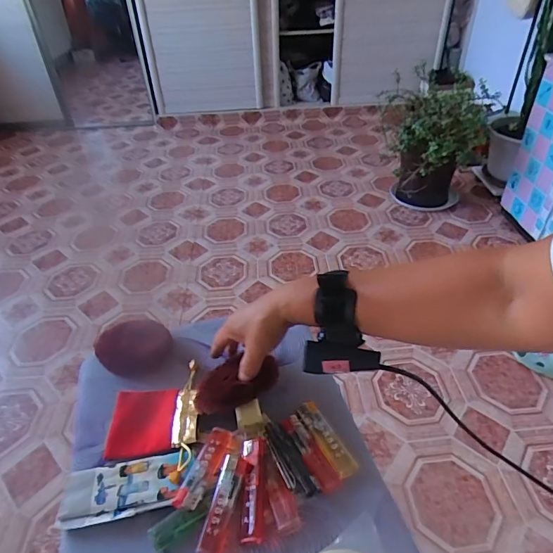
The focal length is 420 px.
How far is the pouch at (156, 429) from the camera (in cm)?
45.1
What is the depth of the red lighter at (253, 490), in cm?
38.8
